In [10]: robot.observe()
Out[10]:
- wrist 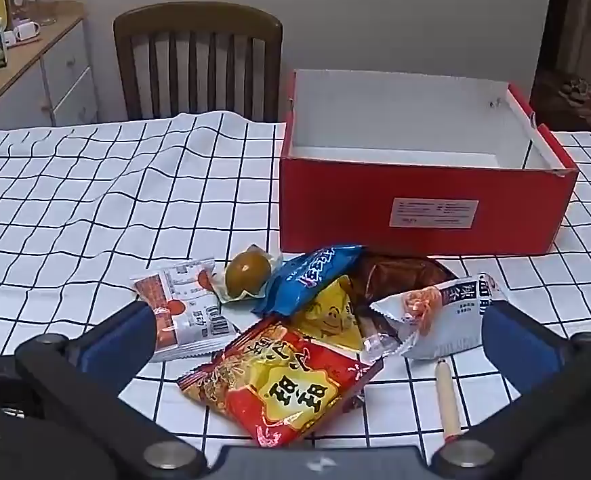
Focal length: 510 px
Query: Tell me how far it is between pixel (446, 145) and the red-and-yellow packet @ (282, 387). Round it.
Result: ~43 cm
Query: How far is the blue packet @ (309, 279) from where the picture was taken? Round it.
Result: 39 cm.
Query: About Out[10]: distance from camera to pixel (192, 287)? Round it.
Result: Its depth is about 42 cm.
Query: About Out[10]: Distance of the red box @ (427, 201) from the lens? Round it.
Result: About 44 cm from the camera.
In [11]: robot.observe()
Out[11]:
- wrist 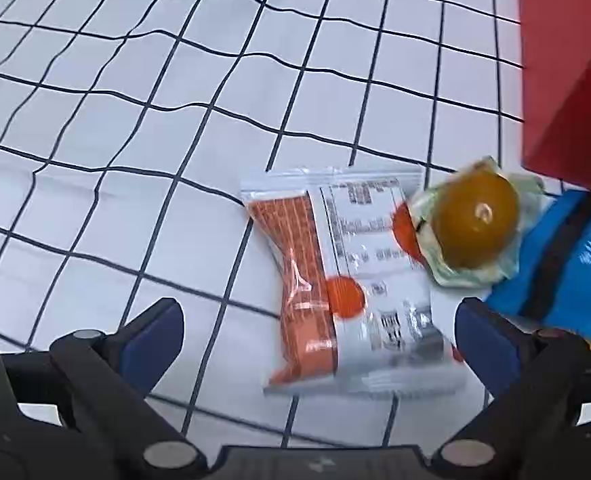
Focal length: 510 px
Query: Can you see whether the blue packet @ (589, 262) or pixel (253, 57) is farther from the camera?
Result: It's pixel (253, 57).
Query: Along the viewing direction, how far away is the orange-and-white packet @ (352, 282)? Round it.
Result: The orange-and-white packet @ (352, 282) sits about 19 cm away.
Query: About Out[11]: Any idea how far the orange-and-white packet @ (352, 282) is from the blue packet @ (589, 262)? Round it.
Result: Estimated: 10 cm.
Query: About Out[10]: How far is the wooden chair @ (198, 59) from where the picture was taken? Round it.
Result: Looks like 124 cm.
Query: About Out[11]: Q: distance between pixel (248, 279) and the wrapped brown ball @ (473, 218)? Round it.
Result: It's about 10 cm.
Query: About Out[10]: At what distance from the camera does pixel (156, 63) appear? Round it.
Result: It's roughly 124 cm from the lens.
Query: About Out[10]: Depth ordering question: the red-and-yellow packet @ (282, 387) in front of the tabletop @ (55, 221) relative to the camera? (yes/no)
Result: yes
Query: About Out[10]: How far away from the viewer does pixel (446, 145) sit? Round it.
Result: The depth is 63 cm.
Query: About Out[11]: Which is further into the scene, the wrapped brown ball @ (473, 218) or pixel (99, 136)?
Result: I think pixel (99, 136).
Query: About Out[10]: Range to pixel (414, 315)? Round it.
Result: 37 cm, roughly.
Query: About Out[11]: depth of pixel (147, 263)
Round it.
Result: Estimated at 21 cm.
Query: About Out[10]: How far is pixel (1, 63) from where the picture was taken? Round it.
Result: I'd estimate 83 cm.
